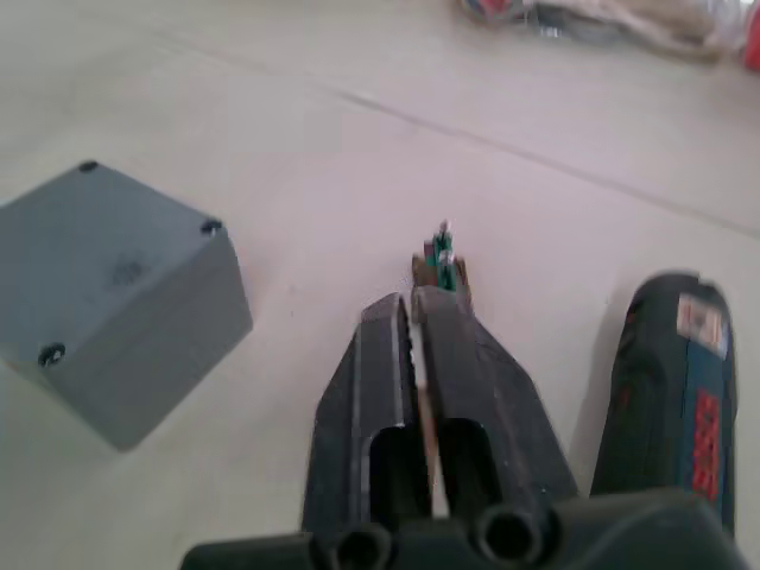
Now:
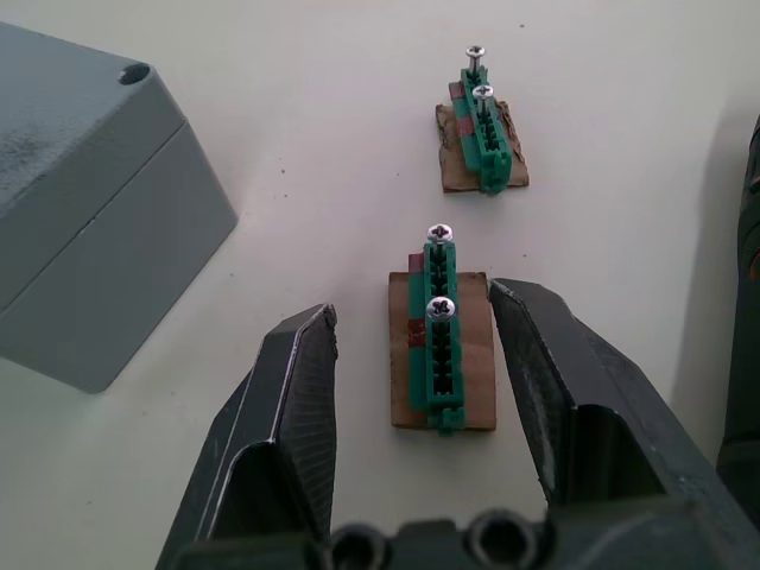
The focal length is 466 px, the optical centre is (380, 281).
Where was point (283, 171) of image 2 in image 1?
[292, 291]
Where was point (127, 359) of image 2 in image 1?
[156, 425]
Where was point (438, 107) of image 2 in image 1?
[414, 258]
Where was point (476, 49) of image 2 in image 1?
[445, 225]
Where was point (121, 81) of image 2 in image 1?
[202, 231]
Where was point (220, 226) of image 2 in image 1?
[238, 328]
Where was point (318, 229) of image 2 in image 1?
[315, 340]
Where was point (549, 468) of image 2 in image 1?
on the gripper
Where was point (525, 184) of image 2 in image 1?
hidden
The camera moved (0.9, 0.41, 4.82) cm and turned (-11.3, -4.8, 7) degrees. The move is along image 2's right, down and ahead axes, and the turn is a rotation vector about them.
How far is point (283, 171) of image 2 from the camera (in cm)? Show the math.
Same point in image 1: (292, 291)
Lens distortion: small
Without the rotation = (292, 291) rotated by (11.3, 4.8, -7) degrees = (327, 207)
Shift in x = 327 − 283 = 44 px
Pixels from centre = 327 − 380 = -53 px
Depth = (focal length × move right − pixels from centre × move ahead) / shift = (466 × 0.9 − (-53) × 4.82) / 44 = (419.4 − (-255.46)) / 44 = 674.86 / 44 = 15.3 cm
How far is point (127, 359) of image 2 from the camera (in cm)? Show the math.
Same point in image 1: (156, 425)
Lens distortion: small
Without the rotation = (156, 425) rotated by (11.3, 4.8, -7) degrees = (223, 348)
Shift in x = 223 − 127 = 96 px
Pixels from centre = 223 − 380 = -157 px
Depth = (focal length × move right − pixels from centre × move ahead) / shift = (466 × 0.9 − (-157) × 4.82) / 96 = (419.4 − (-756.74)) / 96 = 1176.14 / 96 = 12.3 cm
